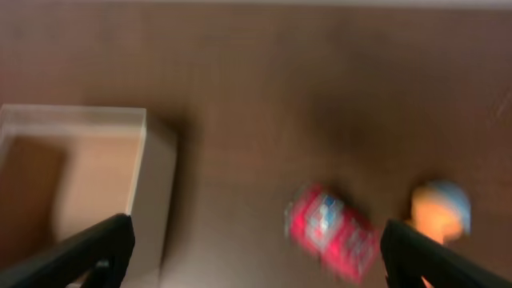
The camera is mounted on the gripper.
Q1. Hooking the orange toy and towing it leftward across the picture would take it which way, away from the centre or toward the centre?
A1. toward the centre

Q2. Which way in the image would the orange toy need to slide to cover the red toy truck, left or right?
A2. left

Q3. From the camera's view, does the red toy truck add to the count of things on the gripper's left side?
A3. no

